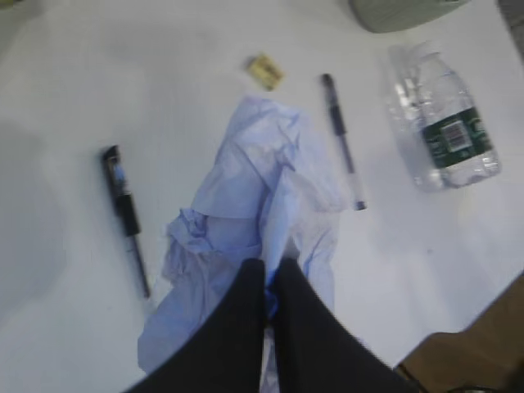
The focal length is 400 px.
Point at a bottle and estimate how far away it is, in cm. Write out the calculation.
Location: (453, 133)
Opposite edges: (416, 47), (475, 182)
Size in the image = sqrt((475 - 416)^2 + (182 - 47)^2) = 147 px
Actual size ≈ 17.2 cm
Distance = focal length * actual size / size in the image = 400 * 17.2 / 147 = 46.8 cm
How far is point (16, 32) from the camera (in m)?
0.299
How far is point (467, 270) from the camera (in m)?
0.482
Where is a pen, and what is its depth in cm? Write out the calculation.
Location: (359, 205)
Opposite edges: (325, 73), (360, 210)
Size in the image = sqrt((360 - 325)^2 + (210 - 73)^2) = 141 px
Actual size ≈ 15.2 cm
Distance = focal length * actual size / size in the image = 400 * 15.2 / 141 = 43.1 cm
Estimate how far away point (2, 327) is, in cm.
25.1
